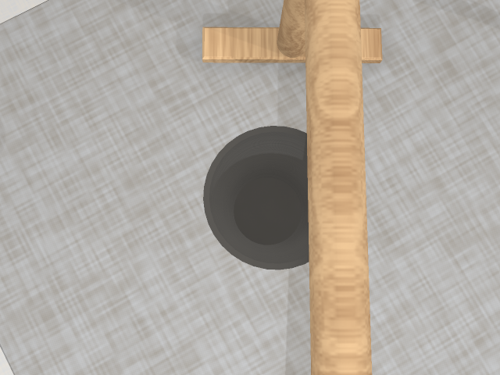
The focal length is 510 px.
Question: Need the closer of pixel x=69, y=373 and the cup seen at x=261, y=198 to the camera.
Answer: The cup seen at x=261, y=198.

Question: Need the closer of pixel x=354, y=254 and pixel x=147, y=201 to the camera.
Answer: Pixel x=354, y=254.

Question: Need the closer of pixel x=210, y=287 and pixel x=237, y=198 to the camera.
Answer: Pixel x=237, y=198.

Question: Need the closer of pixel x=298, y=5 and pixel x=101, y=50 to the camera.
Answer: Pixel x=298, y=5.

